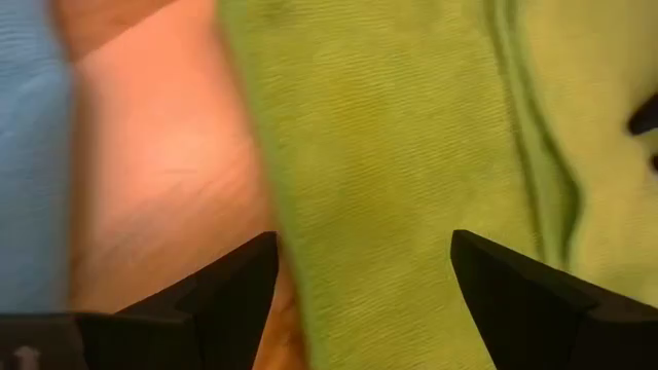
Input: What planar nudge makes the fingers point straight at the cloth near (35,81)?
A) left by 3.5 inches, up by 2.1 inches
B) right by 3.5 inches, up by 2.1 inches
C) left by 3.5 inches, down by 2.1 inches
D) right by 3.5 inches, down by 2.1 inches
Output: A
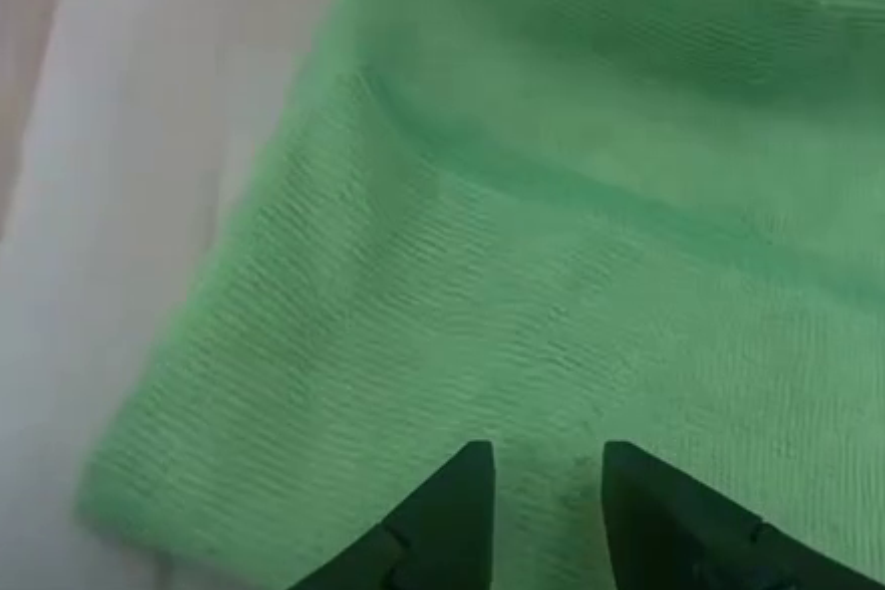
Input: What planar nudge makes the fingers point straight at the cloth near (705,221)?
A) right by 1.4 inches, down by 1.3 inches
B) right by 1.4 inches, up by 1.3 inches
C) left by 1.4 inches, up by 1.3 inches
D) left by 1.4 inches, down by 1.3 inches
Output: B
